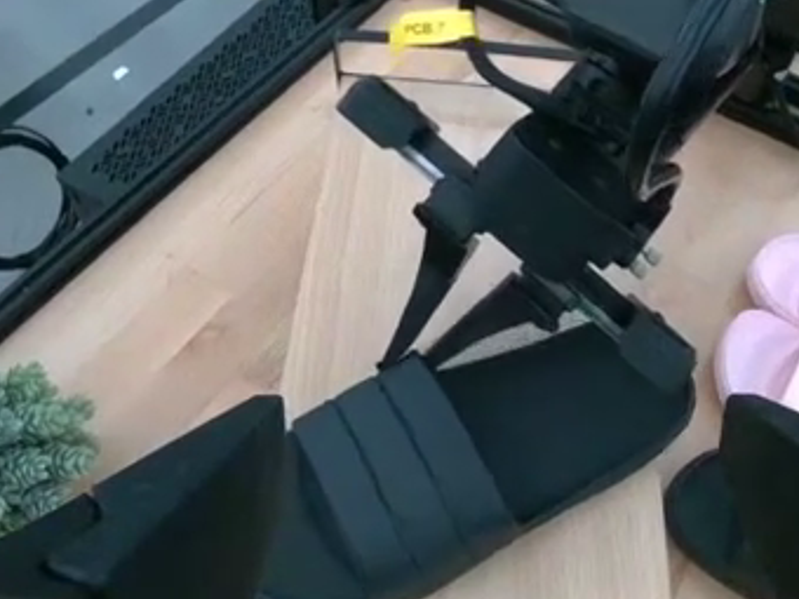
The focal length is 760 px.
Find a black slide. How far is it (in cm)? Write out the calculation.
Position in the image: (454, 452)
Endpoints: (403, 361), (506, 540)
Span in the image = √((506 − 403)² + (540 − 361)²) = 207 px
Real span ≈ 8.8 cm
Distance from the camera = focal length × real span ÷ span in the image = 760 × 8.8 ÷ 207 = 32.3 cm
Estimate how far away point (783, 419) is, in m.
0.095
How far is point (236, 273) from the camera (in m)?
0.607
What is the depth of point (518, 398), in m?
0.369
